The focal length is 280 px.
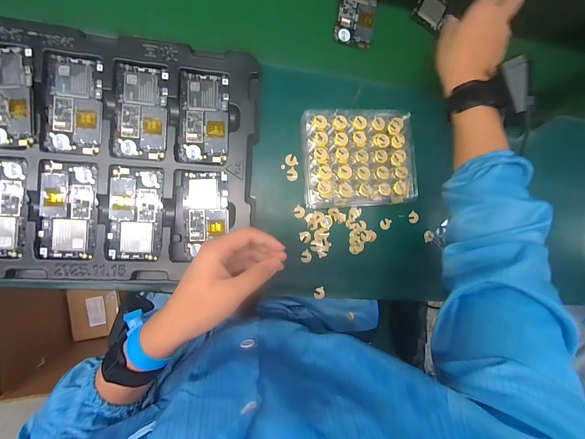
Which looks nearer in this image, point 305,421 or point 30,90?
point 305,421

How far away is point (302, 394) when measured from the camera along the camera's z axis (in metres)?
0.276

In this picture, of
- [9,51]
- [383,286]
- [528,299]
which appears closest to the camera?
[528,299]

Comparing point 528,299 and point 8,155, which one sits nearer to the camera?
point 528,299

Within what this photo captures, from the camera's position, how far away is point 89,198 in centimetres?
37.5

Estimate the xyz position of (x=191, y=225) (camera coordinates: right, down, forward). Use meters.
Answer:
(-0.146, 0.009, 0.401)

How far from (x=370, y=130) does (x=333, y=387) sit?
0.347 m

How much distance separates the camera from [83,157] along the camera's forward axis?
0.373 m

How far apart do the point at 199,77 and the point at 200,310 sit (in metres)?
0.317

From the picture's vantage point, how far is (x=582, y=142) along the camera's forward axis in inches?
24.60

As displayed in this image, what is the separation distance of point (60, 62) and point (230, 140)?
9.32 inches

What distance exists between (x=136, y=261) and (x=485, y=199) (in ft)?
1.514

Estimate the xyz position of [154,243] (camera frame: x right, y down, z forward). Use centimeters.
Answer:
(-19.3, 3.4, 38.9)

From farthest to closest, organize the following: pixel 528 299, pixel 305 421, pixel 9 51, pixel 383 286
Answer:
pixel 383 286
pixel 9 51
pixel 528 299
pixel 305 421

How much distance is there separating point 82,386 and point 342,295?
1.382 ft

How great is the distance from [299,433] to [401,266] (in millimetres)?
345

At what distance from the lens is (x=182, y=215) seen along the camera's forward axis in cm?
40.0

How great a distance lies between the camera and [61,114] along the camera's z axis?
0.365m

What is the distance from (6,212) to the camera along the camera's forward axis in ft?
1.176

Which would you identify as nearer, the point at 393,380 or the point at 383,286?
the point at 393,380

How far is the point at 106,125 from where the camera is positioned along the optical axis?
1.229ft

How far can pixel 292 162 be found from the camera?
432mm

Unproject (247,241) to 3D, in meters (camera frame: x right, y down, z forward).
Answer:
(-0.051, 0.025, 0.316)
